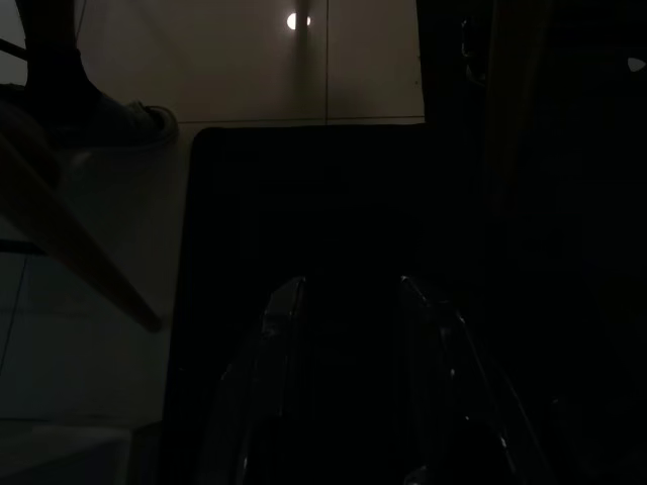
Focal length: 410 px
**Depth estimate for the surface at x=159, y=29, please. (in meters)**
~0.99 m

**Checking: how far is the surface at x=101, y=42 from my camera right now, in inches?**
~39 in

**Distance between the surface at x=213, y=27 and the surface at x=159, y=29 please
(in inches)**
~5 in

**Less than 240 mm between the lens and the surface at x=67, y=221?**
nope

